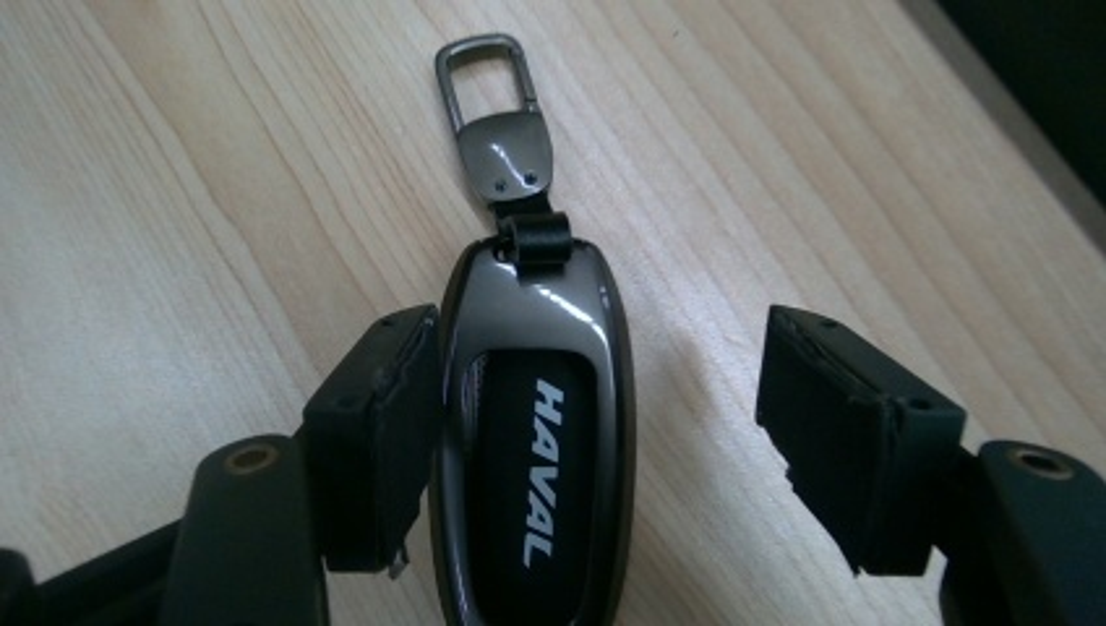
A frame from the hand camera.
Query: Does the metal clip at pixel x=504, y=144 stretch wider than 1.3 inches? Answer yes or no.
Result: No.
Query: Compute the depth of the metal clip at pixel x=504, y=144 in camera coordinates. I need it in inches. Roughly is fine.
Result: 5 inches.
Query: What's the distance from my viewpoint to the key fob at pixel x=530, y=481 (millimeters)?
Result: 115 millimeters.
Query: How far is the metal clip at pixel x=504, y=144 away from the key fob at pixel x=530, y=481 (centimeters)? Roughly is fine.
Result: 7 centimeters.
